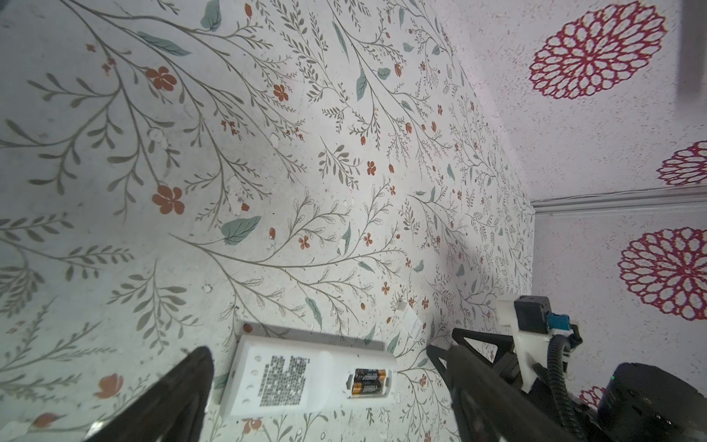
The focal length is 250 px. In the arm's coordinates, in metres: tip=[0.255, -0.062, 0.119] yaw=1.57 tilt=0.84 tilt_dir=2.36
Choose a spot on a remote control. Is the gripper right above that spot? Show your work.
Remote control: at (245, 383)
Spot straight below the gripper: (231, 303)
Offset right in the image ≈ 0.006 m
Offset up in the image ≈ -0.049 m
Image right, in the arm's axes = (cos(yaw), sin(yaw)) = (cos(1.57), sin(1.57)) = (0.001, 1.000)
Image up, in the arm's axes = (-sin(yaw), cos(yaw)) = (-1.000, 0.001)
Move = offset right · image right + offset up · image up = 0.006 · (0.001, 1.000) + (-0.049) · (-1.000, 0.001) = (0.049, 0.006) m
New position = tip + move = (0.255, -0.062) + (0.049, 0.006) = (0.304, -0.056) m
Distance to move = √(0.049² + 0.006²) = 0.049 m
Lined up (within 0.02 m)? 0.049 ≥ 0.02, so no
